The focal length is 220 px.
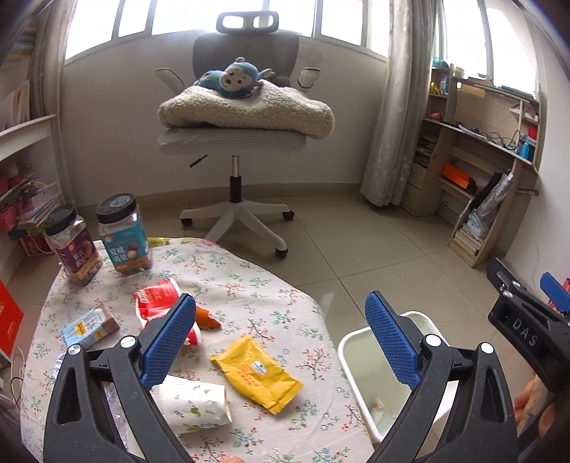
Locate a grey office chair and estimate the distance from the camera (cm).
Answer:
[232,142], 57.7 cm

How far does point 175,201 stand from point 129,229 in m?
0.96

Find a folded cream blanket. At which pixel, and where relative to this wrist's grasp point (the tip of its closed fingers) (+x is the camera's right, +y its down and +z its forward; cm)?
(249, 110), offset (-8.5, -38.3, 40.6)

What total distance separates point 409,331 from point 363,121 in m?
1.56

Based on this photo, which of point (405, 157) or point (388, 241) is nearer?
point (388, 241)

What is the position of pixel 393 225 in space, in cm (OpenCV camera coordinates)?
(69.9, -6.7, 124.1)

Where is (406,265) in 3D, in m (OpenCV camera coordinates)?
(0.605, 0.140, 0.929)

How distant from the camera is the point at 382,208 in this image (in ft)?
4.65

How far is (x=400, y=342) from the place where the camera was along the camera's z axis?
72 millimetres

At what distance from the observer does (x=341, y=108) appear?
1208mm

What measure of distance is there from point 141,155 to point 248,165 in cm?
65.4

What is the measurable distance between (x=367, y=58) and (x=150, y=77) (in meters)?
1.34

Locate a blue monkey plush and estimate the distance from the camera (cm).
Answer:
[233, 78], 52.7 cm

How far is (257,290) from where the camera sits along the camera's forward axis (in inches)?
16.92

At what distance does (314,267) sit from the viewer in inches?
34.62

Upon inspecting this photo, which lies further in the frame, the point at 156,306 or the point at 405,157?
the point at 405,157

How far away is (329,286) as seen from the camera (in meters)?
0.80

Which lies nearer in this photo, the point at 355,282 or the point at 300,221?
the point at 355,282

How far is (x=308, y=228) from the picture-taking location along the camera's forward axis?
112.7cm

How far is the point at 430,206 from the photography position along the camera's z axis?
1.39 m
